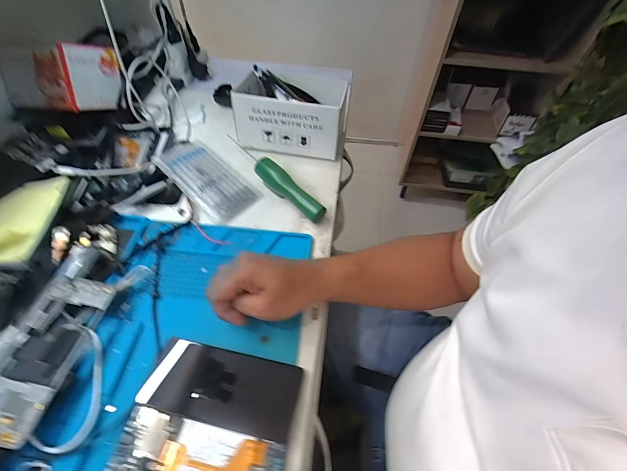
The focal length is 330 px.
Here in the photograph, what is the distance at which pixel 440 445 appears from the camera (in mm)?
308

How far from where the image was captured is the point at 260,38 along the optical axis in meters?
1.03

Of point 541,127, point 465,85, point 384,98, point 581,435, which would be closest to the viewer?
point 581,435

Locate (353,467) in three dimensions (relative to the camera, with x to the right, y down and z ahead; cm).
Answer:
(8.2, 47.5, 67.2)

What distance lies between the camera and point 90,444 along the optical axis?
31.2 cm

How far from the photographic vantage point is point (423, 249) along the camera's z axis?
431mm

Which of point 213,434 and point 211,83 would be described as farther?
point 211,83

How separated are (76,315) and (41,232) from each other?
0.403 feet

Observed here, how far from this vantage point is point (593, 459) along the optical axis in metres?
0.18

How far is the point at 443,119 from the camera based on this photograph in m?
1.15

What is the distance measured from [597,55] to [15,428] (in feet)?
4.46

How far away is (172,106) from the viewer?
65.4 centimetres

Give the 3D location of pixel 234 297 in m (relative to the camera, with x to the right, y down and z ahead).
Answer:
(-0.084, 0.066, 0.348)

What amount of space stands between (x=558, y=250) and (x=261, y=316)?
269 millimetres

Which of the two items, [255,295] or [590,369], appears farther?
[255,295]

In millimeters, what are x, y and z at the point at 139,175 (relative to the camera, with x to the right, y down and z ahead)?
(-277, -95, 522)

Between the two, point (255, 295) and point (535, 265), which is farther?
point (255, 295)

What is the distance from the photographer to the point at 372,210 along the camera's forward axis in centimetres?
154.8

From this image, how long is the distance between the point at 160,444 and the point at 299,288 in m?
0.20

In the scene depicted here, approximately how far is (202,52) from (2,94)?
0.40m

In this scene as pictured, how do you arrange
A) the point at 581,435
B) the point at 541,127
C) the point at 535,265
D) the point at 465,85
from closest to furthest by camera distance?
the point at 581,435 → the point at 535,265 → the point at 541,127 → the point at 465,85

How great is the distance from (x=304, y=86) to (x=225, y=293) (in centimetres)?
39.7

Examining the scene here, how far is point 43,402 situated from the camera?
1.023ft
